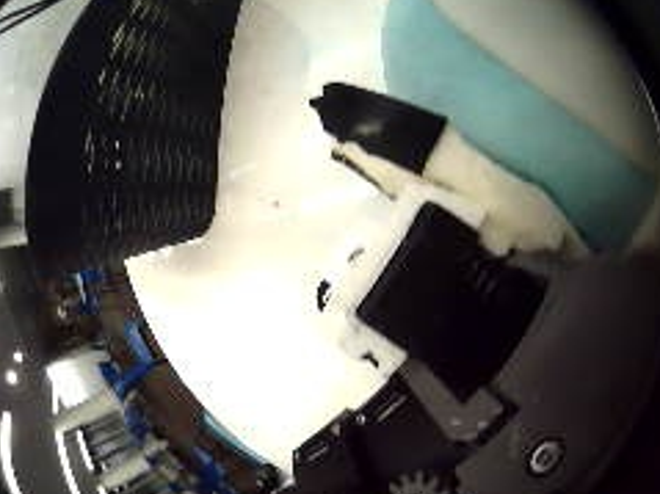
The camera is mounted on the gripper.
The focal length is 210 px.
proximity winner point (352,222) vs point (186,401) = Point (352,222).
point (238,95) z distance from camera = 13 cm.
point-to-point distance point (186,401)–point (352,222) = 331 cm.
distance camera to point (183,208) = 12 cm.
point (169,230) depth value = 12 cm.
